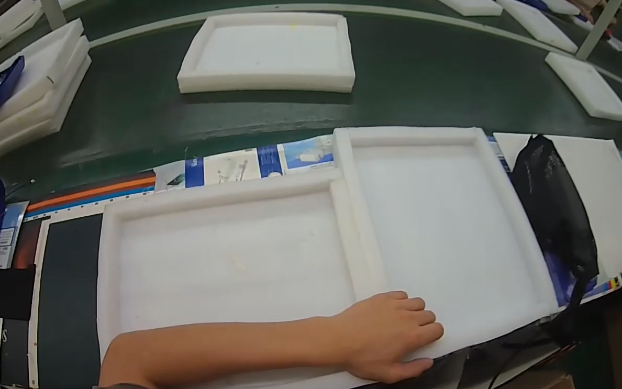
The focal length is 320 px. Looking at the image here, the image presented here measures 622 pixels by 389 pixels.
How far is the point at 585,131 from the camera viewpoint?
27.06 inches

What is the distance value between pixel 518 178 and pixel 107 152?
762 mm

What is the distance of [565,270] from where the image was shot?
430mm

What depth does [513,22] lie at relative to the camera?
1.039 meters

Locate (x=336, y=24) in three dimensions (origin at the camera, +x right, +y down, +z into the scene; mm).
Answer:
(60, -443, 747)

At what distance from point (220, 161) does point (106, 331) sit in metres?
0.310

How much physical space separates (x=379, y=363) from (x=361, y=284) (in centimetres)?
10.6

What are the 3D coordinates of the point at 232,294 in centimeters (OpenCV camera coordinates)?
(-9.8, 12.0, 37.2)

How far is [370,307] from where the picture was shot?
0.323 meters

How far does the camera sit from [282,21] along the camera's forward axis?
765 millimetres

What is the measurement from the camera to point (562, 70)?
2.733ft

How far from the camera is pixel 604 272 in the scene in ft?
1.394

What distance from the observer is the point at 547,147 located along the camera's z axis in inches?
20.75

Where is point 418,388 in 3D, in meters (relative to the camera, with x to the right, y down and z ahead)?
(0.215, 0.386, 0.532)

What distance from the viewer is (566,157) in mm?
501

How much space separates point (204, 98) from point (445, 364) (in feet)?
2.392

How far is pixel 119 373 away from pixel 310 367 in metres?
0.198
